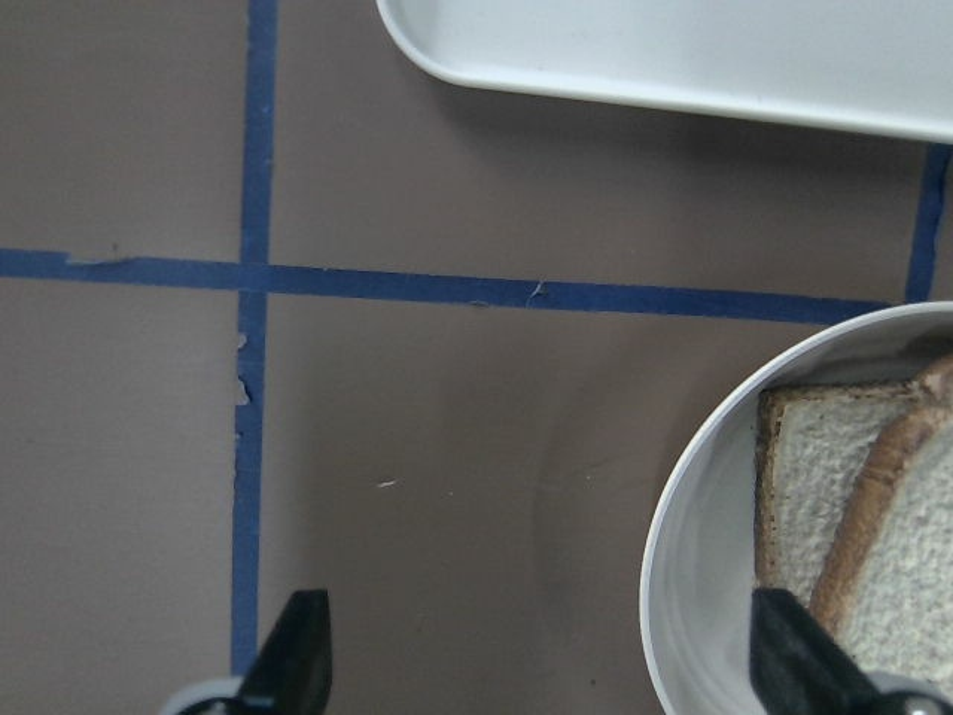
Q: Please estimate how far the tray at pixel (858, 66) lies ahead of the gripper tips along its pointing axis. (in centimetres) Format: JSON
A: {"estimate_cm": 5.3}
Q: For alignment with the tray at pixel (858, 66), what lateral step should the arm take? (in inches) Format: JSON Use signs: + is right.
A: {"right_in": 3.8}
